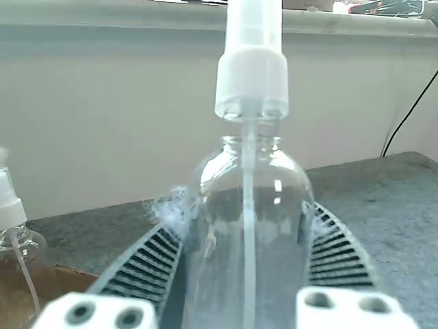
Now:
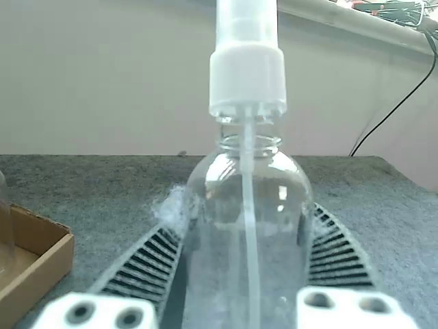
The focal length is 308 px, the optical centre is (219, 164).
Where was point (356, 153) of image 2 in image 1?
[387, 152]
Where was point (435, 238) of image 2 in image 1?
out of view
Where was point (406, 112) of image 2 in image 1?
[432, 100]
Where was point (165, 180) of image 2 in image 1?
hidden
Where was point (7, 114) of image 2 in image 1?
[43, 179]
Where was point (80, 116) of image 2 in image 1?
[108, 169]
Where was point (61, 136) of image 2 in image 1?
[93, 191]
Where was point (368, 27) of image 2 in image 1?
[370, 27]
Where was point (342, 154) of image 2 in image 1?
[373, 156]
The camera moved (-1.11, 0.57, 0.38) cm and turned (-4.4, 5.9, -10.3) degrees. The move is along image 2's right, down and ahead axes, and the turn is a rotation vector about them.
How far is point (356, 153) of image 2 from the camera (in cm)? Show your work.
In image 1: (387, 152)
Lens distortion: small
Without the rotation = (387, 152) rotated by (4.4, -5.9, 10.3) degrees = (350, 156)
Shift in x = 350 - 356 = -6 px, too small to triangulate
Estimated depth ≈ 68.1 cm
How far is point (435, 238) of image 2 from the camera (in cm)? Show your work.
In image 1: out of view, so can't triangulate
Estimated depth ≈ 45.6 cm
